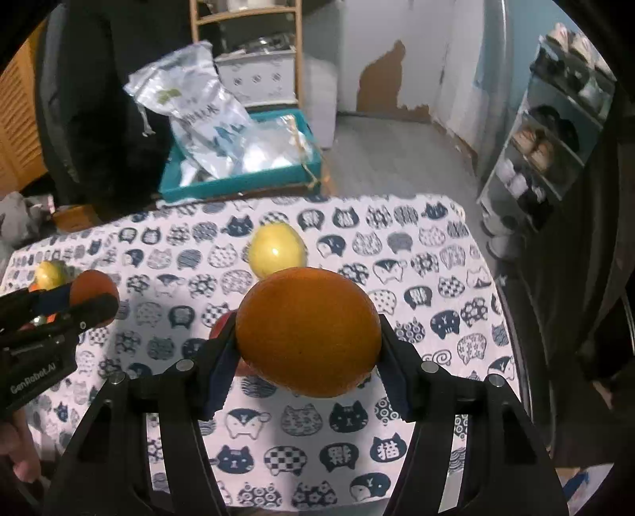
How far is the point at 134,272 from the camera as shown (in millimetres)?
306

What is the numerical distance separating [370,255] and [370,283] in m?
0.042

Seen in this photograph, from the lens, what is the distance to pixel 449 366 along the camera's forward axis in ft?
0.769

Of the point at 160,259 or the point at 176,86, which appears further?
the point at 176,86

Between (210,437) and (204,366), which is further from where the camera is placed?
(210,437)

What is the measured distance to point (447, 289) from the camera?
286 mm

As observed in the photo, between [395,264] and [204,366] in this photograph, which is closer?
[204,366]

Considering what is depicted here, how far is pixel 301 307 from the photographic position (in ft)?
0.281

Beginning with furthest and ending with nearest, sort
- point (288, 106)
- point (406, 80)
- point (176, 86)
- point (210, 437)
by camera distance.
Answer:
point (406, 80) > point (288, 106) > point (176, 86) > point (210, 437)

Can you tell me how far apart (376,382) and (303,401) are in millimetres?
83

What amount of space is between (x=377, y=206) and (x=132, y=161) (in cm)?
66.3

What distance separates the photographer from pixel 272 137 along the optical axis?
473 mm

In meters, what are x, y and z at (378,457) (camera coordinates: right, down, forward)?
(0.072, 0.205, 0.179)

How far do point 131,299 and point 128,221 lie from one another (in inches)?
6.01

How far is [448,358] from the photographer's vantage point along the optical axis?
0.240 meters

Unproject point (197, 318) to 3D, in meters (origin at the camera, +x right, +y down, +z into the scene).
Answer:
(-0.141, 0.079, 0.286)

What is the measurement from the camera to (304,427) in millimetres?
208

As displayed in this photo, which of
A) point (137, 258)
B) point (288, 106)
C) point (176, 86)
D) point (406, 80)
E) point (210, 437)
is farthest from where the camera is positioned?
point (406, 80)

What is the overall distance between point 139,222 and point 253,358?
384mm

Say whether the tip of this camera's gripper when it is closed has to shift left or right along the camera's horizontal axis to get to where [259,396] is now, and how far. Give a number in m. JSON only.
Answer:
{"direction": "left", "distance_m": 0.053}

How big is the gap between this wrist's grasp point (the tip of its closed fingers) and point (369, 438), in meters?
0.178

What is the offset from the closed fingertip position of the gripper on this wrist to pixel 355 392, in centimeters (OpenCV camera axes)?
(5.2, 11.2, 10.6)

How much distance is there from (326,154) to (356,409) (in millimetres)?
1120

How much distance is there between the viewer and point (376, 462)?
0.176 metres

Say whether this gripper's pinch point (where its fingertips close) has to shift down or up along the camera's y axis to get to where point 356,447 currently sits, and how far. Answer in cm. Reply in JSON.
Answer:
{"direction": "down", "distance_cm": 15.8}

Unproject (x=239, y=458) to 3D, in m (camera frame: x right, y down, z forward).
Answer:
(-0.068, 0.202, 0.177)

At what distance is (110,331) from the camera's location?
9.68 inches
